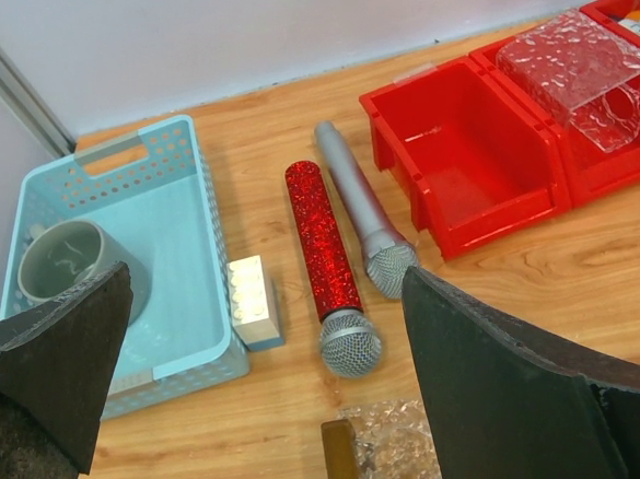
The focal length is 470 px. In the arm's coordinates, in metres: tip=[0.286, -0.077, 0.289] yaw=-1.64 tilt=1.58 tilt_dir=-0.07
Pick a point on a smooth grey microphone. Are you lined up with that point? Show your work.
Smooth grey microphone: at (390, 255)
Where the gripper would land if lowered straight down: (349, 442)
Gap right in the image ≈ 0.047 m
Gap up in the image ≈ 0.153 m
Image right, in the arm's axes = (cos(yaw), sin(yaw)) = (cos(-1.64), sin(-1.64)) = (-0.069, -0.998)
Image up, in the arm's axes = (-sin(yaw), cos(yaw)) = (0.998, -0.069)
Move = gap right · image right + gap up · image up = 0.047 · (-0.069, -0.998) + 0.153 · (0.998, -0.069) = (0.149, -0.057) m
Goal = tip + move = (0.286, -0.077) + (0.149, -0.057) = (0.435, -0.134) m
Length of the move = √(0.149² + (-0.057)²) = 0.160 m
Lined up (within 0.02 m)? 0.160 ≥ 0.02, so no
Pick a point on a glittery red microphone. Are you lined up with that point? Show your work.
Glittery red microphone: at (350, 342)
Where the gripper would land if lowered straight down: (349, 442)
Gap right in the image ≈ 0.006 m
Gap up in the image ≈ 0.079 m
Image right, in the arm's axes = (cos(yaw), sin(yaw)) = (cos(-1.64), sin(-1.64)) = (-0.069, -0.998)
Image up, in the arm's axes = (-sin(yaw), cos(yaw)) = (0.998, -0.069)
Move = gap right · image right + gap up · image up = 0.006 · (-0.069, -0.998) + 0.079 · (0.998, -0.069) = (0.078, -0.011) m
Goal = tip + move = (0.286, -0.077) + (0.078, -0.011) = (0.364, -0.088) m
Length of the move = √(0.078² + (-0.011)²) = 0.079 m
Lined up (within 0.02 m)? 0.079 ≥ 0.02, so no
